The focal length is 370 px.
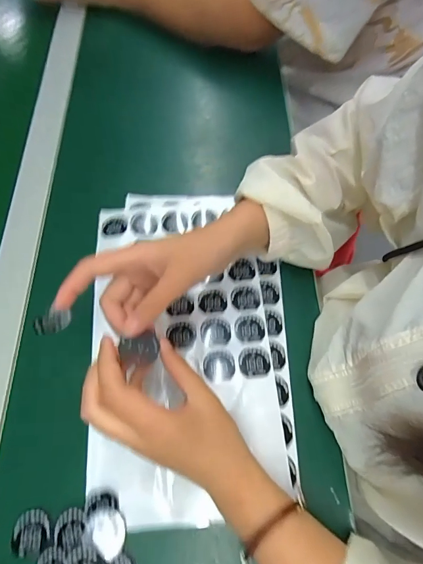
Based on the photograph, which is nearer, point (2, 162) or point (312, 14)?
point (312, 14)

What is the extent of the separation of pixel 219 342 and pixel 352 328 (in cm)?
12.7

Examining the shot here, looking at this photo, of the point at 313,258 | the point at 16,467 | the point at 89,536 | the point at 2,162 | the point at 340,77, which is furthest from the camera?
the point at 2,162

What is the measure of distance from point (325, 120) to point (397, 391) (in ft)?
0.939

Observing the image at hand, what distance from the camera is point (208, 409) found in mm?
266

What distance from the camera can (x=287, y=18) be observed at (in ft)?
1.468

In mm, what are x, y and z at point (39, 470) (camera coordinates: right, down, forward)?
(-187, 205, 403)

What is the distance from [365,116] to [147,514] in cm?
37.9

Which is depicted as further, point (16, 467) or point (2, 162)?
point (2, 162)

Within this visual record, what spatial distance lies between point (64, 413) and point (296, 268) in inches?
12.29

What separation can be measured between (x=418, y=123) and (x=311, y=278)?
0.530 ft

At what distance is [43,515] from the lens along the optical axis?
30.0 centimetres

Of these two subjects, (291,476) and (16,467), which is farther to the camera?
(16,467)

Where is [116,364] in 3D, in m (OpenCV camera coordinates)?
(-0.063, 0.055, 0.247)

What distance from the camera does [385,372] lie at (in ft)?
0.788

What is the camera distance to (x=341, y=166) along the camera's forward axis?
0.358 m

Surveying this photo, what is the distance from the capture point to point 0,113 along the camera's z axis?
1181mm

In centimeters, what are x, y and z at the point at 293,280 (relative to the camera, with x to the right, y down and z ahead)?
(8.3, -0.2, 37.1)

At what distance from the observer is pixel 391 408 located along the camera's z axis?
24.5 centimetres

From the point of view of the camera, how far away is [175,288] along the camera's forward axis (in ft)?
0.955

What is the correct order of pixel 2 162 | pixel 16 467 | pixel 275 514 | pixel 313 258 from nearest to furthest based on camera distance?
pixel 275 514
pixel 313 258
pixel 16 467
pixel 2 162

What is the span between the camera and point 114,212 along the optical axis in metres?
0.420

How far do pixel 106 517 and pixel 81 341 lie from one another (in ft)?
0.678
